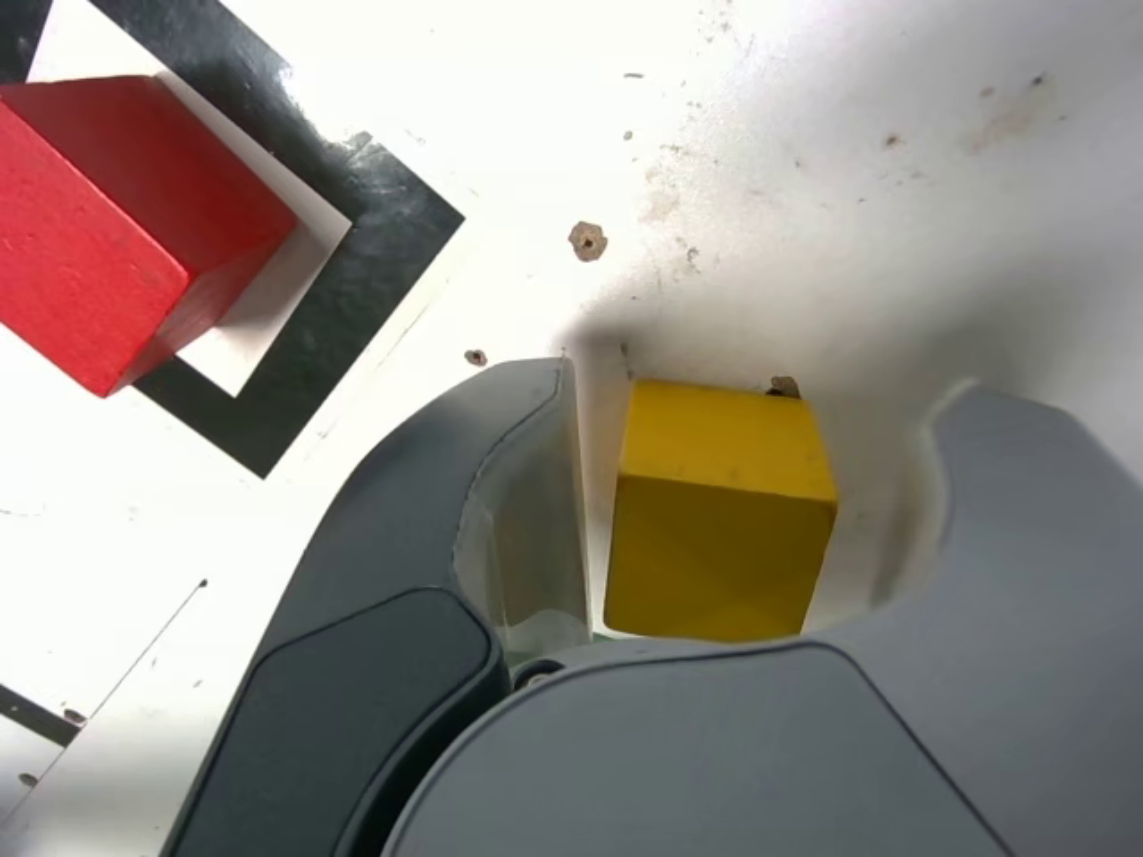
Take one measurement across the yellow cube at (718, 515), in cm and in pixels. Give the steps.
True span ~ 3.9 cm
Opposite edges: (615, 504), (834, 528)
Span in pixels = sqrt((834 - 615)**2 + (528 - 504)**2) = 220 px
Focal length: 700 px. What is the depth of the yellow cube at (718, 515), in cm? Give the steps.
Depth = focal length * true span / span in pixels = 700 * 3.9 / 220 = 12.4 cm
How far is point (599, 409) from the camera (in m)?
0.17
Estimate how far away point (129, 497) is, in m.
0.20
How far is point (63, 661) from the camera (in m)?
0.25
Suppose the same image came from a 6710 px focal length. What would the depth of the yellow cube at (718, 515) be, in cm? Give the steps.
Depth = focal length * true span / span in pixels = 6710 * 3.9 / 220 = 119.0 cm
